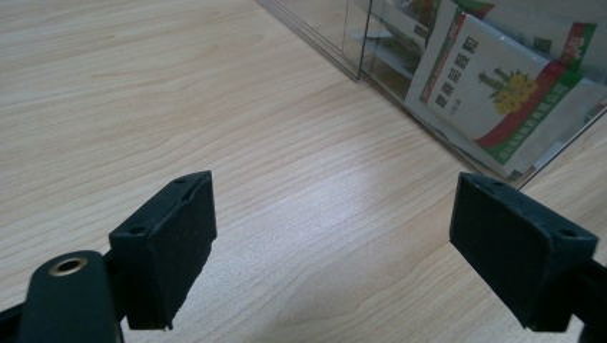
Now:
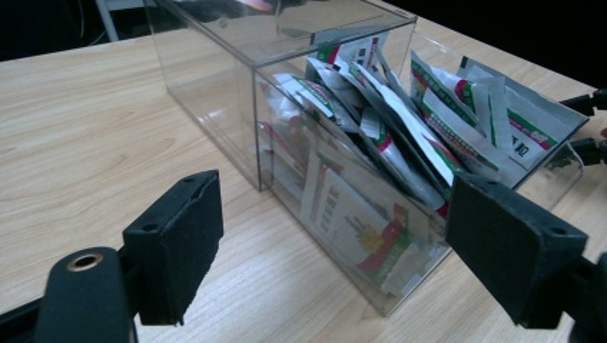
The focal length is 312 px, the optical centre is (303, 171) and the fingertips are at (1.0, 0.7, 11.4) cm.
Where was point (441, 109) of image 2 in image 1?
out of view
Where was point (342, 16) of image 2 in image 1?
out of view
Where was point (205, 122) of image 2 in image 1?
[293, 22]
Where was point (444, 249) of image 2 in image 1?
out of view
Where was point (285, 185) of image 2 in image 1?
[391, 64]
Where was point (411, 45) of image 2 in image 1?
out of view
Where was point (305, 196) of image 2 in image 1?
[421, 67]
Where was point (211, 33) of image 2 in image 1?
out of view
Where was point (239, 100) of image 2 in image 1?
out of view
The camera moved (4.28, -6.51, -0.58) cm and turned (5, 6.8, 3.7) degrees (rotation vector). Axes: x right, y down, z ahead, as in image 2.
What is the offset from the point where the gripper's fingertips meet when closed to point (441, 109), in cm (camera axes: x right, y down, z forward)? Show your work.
Match in image 1: out of view, so can't triangulate
Depth by eye ~ 17.7 cm
Right of the camera = (x - centre x) * depth / focal length = (441 - 303) * 17.7 / 312 = 7.8 cm
Down from the camera = (y - centre y) * depth / focal length = (109 - 171) * 17.7 / 312 = -3.5 cm
Offset = (right, down, depth) - fingertips = (7.8, -3.5, 17.7) - (1.0, 0.7, 11.4) = (6.8, -4.2, 6.3) cm
Between the fingers? no
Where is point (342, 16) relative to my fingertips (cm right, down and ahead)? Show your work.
Match in image 1: out of view, so can't triangulate
Depth by eye ~ 29.6 cm
Right of the camera ~ 3.7 cm
Down from the camera ~ -14.9 cm
Offset = (right, down, depth) - fingertips = (3.7, -14.9, 29.6) - (1.0, 0.7, 11.4) = (2.7, -15.6, 18.2) cm
Between the fingers? no
